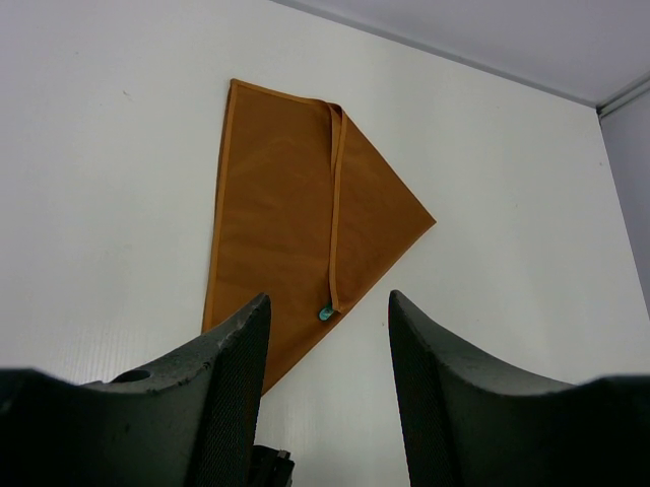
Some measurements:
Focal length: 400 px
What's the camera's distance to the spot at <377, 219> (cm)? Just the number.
56.4

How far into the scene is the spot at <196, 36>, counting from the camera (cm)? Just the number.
54.7

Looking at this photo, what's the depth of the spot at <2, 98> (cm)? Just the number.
43.1

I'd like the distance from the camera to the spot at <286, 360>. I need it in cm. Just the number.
45.8

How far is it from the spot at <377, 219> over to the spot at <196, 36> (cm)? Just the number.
35.9

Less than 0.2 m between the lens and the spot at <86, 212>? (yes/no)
no

